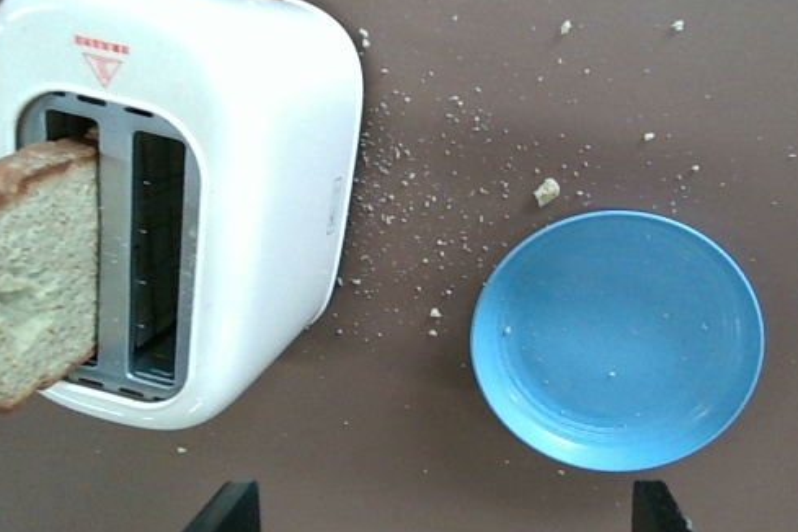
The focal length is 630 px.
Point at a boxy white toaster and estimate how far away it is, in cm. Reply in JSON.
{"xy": [219, 92], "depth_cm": 26.6}
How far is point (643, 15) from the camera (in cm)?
38.4
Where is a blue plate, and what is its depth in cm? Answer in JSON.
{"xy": [619, 338], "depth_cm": 44.8}
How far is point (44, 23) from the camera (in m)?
0.26
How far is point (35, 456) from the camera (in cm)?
55.0
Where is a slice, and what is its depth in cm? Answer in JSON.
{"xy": [28, 214], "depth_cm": 25.5}
